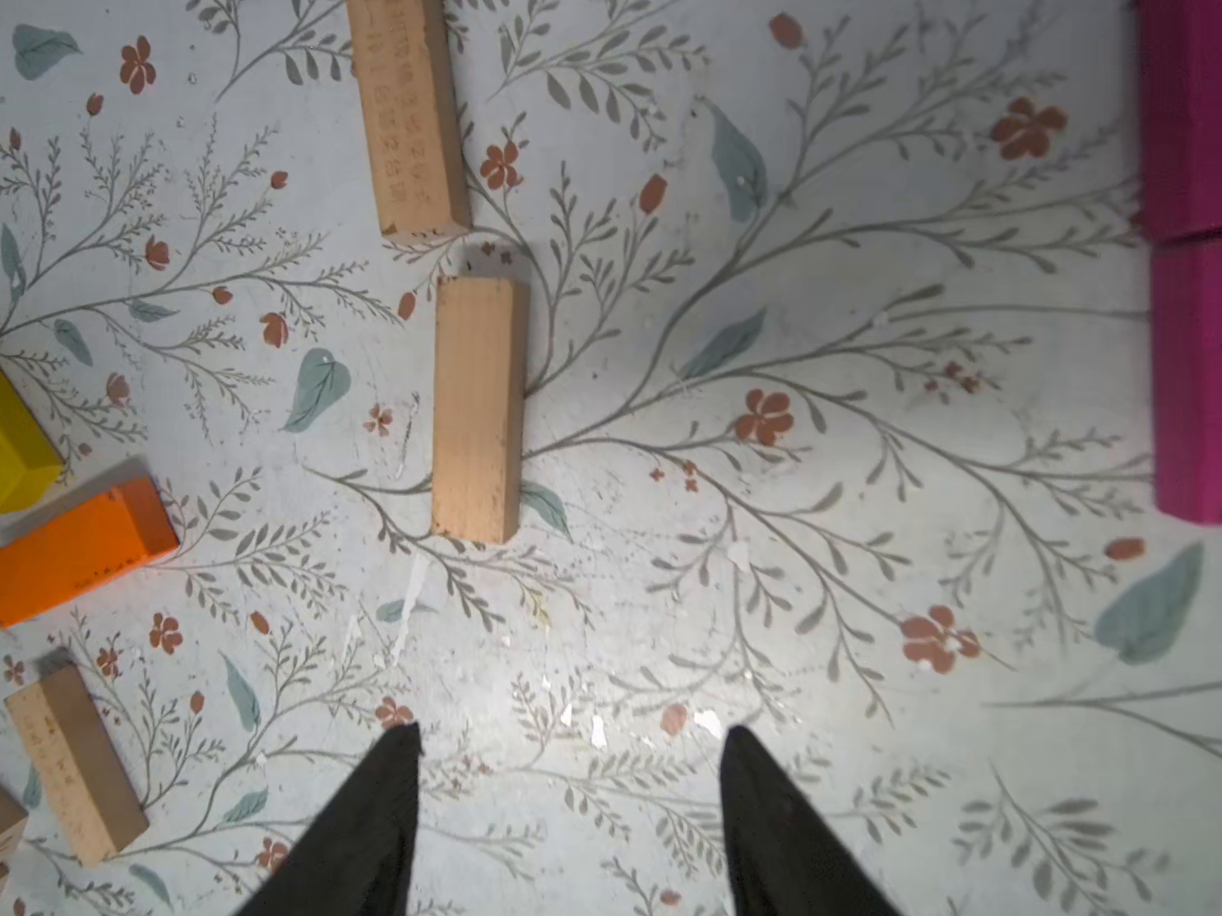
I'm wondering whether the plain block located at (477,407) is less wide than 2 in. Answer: yes
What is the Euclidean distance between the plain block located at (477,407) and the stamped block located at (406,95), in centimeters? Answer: 8.6 cm
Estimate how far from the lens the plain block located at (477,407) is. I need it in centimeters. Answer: 16.8 cm
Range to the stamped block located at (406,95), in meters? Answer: 0.161 m
